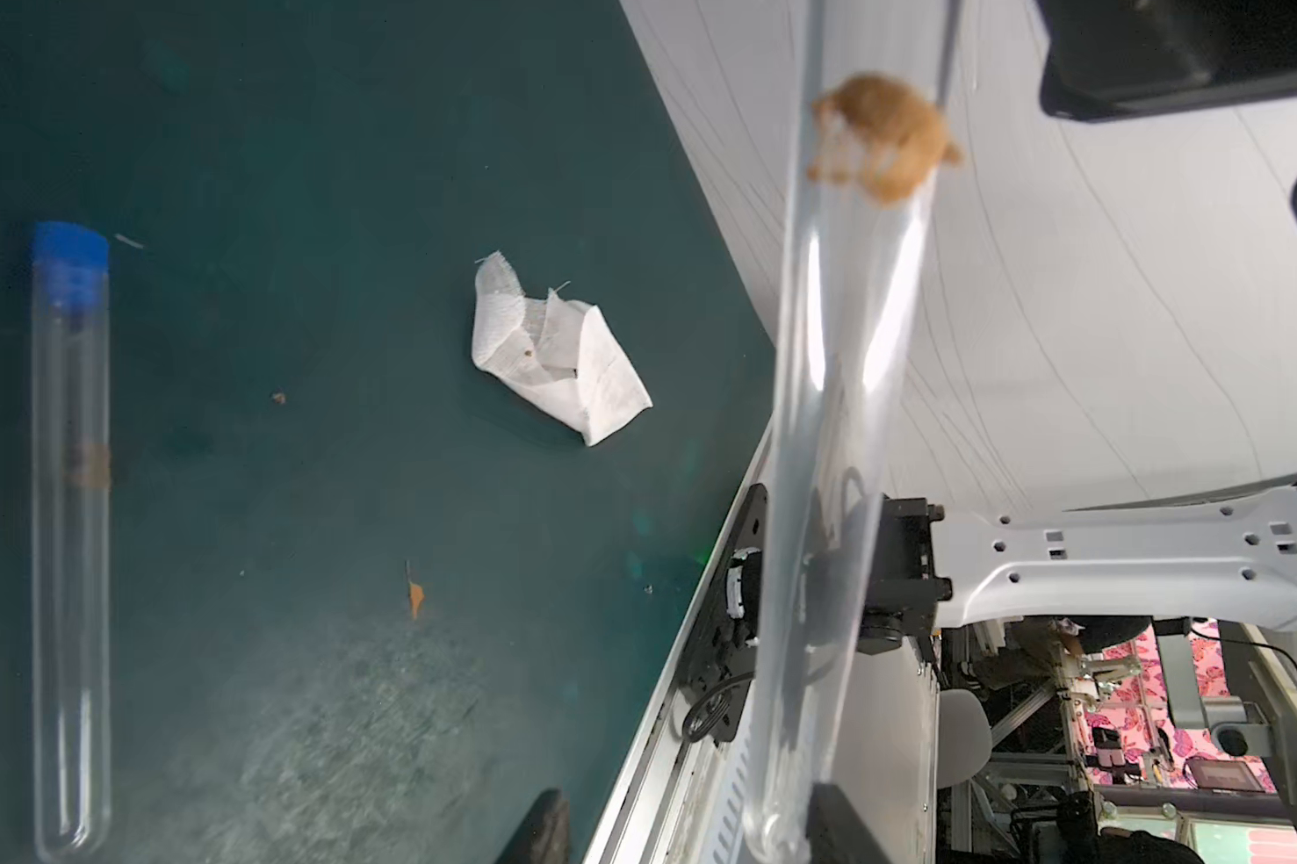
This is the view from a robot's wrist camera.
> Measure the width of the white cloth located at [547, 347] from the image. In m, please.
0.057 meters
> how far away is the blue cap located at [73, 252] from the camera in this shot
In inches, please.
6.4 inches
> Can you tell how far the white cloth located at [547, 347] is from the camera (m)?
0.297 meters
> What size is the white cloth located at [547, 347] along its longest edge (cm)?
10.5 centimeters
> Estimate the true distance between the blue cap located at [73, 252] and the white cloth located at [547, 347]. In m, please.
0.167 meters
